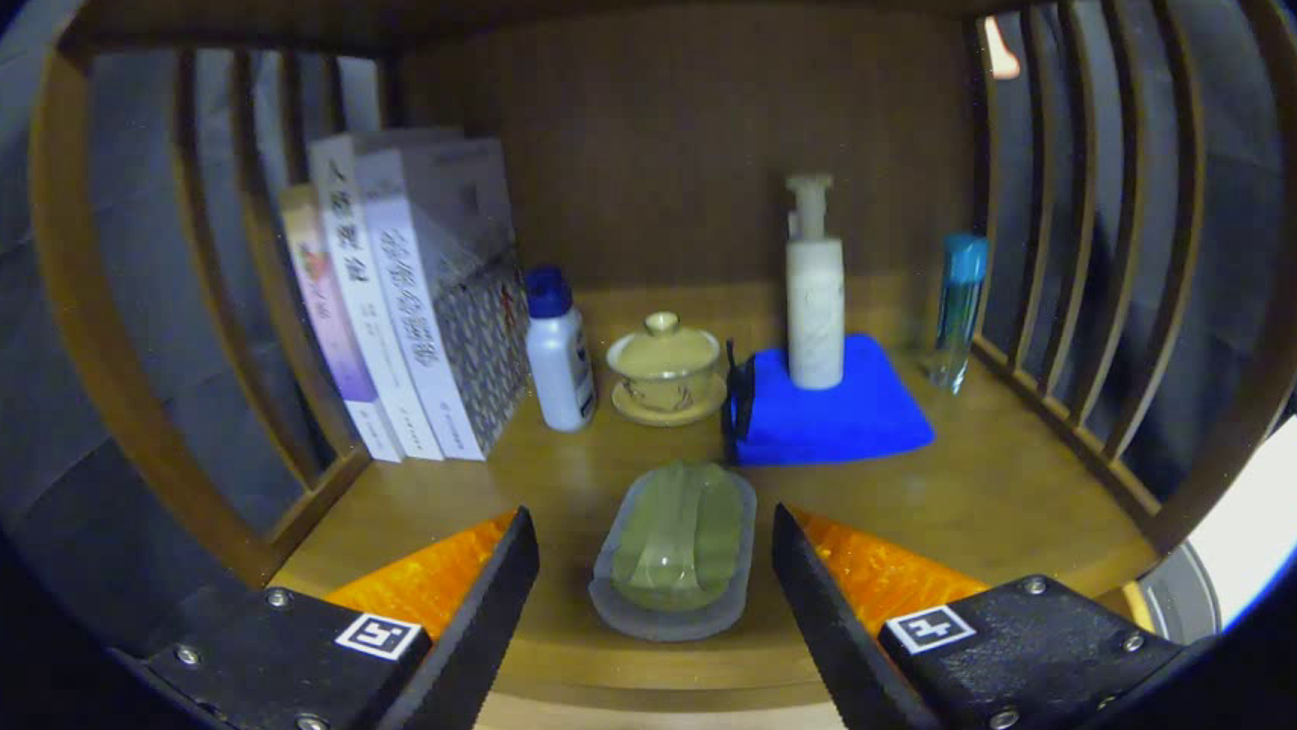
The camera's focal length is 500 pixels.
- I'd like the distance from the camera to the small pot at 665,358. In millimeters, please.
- 338 millimeters.
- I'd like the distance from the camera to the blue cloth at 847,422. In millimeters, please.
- 309 millimeters.
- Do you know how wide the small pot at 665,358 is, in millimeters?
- It measures about 72 millimeters.
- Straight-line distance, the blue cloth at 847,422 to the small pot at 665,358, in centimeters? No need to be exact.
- It comes to 14 centimeters.
